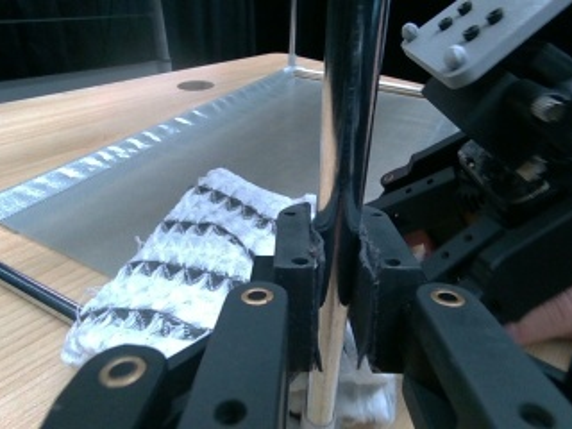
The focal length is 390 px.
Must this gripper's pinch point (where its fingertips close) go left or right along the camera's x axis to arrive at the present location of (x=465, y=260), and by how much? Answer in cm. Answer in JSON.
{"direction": "right", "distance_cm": 4.9}

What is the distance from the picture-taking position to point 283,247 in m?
0.086

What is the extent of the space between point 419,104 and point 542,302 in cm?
41.7

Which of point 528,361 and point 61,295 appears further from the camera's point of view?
point 61,295

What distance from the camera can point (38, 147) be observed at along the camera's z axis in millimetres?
361

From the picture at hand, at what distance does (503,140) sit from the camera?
0.116 metres

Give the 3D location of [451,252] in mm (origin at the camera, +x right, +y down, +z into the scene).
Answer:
(57, 13, 133)

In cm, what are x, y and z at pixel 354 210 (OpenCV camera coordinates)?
(1.6, -0.1, 8.8)

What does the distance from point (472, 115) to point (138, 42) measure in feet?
6.304

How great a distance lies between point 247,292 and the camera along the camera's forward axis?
7.4 centimetres

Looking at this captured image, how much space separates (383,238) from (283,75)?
55.1 centimetres

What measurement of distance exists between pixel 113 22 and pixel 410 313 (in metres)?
1.959

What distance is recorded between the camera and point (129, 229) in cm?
25.6

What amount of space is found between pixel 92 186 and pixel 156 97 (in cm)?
22.6

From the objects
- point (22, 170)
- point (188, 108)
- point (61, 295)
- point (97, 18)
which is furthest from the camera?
point (97, 18)

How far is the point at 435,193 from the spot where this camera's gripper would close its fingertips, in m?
0.077

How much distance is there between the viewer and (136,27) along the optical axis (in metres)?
1.709

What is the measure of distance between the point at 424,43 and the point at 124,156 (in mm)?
292

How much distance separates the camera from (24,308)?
0.198 metres

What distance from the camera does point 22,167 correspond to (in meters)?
0.327

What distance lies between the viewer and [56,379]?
166 millimetres

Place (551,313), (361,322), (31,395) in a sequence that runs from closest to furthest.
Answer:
(361,322) → (551,313) → (31,395)

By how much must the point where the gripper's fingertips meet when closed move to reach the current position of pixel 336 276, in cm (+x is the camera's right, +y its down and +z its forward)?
(0.1, 0.7, -2.0)

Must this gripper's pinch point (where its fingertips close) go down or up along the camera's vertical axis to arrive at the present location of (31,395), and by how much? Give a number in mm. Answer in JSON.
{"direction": "down", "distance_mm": 67}

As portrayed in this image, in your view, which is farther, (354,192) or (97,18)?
(97,18)

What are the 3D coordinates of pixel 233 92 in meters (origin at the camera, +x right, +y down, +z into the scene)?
(-0.069, -0.161, 0.511)

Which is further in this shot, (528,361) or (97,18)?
(97,18)
